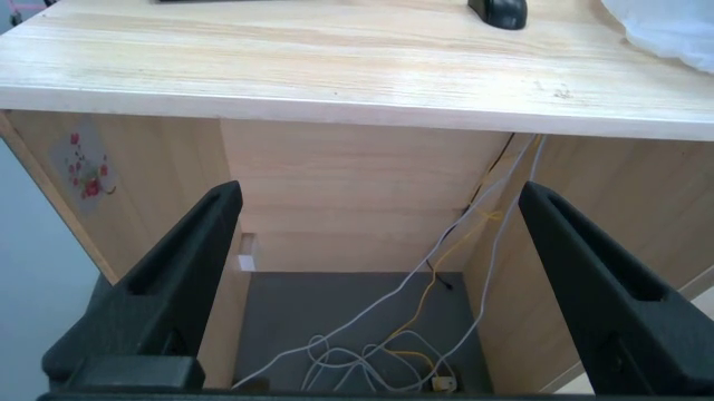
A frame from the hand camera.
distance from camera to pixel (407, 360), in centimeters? It's 110.2 centimeters away.
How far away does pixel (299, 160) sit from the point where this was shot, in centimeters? 92.2 centimeters.
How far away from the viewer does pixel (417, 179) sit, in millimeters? 990 millimeters or so.
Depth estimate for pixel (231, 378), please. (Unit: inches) I'd say 39.7 inches.
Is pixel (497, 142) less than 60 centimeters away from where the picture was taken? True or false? false
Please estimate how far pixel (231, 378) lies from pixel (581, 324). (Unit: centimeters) It's about 108.1 centimeters.
